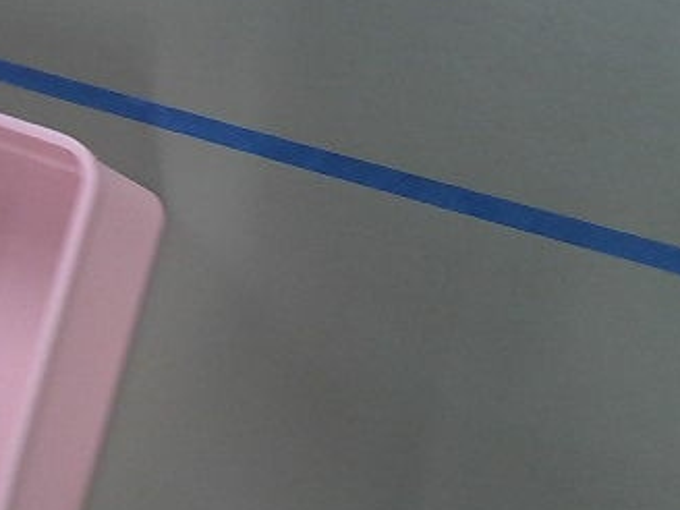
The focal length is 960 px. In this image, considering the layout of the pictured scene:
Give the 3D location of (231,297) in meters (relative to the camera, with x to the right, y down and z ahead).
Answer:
(-0.047, 0.018, 0.411)

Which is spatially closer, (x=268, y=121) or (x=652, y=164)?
(x=652, y=164)

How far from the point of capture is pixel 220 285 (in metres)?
0.41

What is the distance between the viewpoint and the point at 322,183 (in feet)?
1.33

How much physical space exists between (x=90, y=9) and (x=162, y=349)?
0.16 m

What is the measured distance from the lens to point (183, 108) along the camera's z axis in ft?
1.37

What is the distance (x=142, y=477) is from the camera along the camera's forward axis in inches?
16.29

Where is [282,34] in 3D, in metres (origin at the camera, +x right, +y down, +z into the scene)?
(-0.025, -0.095, 0.411)

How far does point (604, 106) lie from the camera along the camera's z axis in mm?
389

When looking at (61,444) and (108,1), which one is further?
(108,1)

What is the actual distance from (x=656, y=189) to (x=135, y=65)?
0.22 m

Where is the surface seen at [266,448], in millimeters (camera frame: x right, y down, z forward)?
(-32, 83, 406)

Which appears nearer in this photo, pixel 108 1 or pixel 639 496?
pixel 639 496

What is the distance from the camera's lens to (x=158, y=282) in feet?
1.36

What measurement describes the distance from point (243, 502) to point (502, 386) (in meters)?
0.12

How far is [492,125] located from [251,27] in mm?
111

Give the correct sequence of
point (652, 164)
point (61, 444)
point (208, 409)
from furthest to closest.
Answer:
point (208, 409), point (652, 164), point (61, 444)

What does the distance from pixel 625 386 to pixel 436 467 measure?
0.261 feet

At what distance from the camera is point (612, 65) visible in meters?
0.39

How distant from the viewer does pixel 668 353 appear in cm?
38.3

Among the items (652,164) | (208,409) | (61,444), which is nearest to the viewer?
(61,444)

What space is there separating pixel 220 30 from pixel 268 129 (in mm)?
50

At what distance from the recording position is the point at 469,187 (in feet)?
1.30
